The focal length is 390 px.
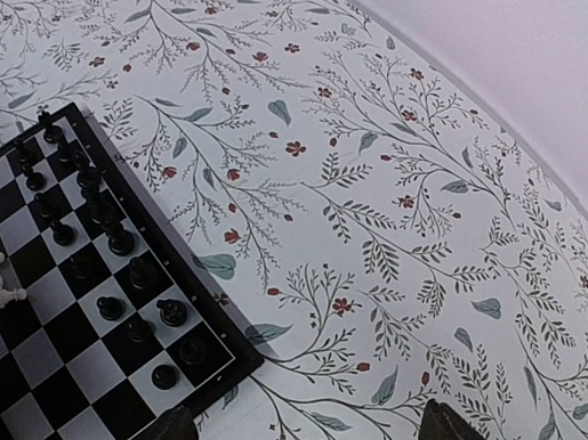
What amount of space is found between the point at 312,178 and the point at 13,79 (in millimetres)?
343

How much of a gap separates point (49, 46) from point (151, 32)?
12.4 cm

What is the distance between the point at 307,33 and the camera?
0.417 m

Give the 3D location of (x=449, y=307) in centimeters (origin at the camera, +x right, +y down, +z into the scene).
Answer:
(12.4, 7.0, 29.0)

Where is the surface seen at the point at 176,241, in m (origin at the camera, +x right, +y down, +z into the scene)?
(-0.087, 0.015, 0.280)

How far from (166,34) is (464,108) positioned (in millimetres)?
345

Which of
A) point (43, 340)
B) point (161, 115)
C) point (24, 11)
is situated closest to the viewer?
point (43, 340)

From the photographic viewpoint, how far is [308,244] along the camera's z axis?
0.971 ft

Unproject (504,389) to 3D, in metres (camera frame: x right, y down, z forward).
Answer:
(0.170, 0.137, 0.263)

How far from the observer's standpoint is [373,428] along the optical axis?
23.9 centimetres

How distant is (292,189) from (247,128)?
0.241 feet

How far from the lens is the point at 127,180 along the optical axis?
296 millimetres

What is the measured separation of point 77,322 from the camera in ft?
0.737

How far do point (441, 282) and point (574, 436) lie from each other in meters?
0.202

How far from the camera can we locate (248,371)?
0.232m

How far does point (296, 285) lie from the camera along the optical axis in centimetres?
28.0

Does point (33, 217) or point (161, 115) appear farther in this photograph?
point (161, 115)

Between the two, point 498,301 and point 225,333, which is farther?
point 498,301

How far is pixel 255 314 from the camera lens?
26.5 cm

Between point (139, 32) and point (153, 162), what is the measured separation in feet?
0.620

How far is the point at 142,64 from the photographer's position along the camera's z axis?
14.12 inches

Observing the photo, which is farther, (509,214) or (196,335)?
(509,214)

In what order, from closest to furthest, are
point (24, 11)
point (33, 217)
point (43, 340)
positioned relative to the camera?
point (43, 340)
point (33, 217)
point (24, 11)
